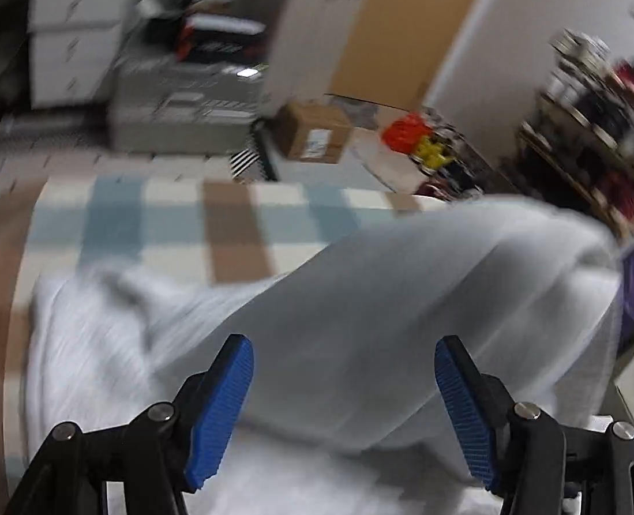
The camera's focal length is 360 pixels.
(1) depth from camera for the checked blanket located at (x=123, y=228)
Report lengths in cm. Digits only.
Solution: 27.3
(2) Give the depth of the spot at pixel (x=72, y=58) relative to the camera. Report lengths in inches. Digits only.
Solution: 30.5
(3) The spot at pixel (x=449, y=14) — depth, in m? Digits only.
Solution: 1.550
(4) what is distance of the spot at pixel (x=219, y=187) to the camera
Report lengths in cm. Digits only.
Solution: 34.9
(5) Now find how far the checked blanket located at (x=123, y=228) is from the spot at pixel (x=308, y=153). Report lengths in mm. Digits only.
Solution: 992
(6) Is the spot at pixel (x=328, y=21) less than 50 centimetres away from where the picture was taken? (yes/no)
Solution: No
